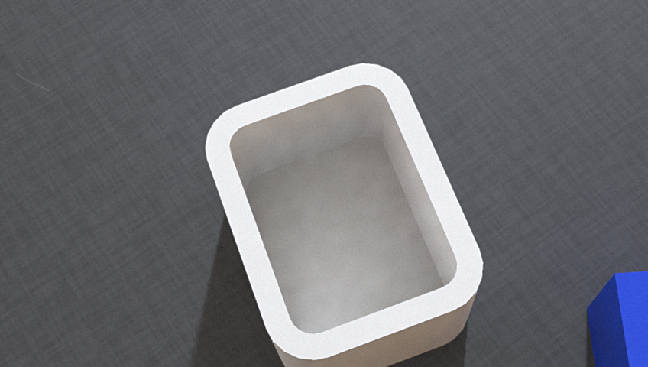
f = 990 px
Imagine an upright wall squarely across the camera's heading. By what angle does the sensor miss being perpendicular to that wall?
Around 21 deg
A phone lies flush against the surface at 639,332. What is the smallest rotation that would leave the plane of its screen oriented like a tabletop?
Around 0 deg
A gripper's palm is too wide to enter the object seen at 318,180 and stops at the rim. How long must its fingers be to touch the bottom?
Around 0.047 m
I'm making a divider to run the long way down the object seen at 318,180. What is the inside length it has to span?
Around 0.081 m
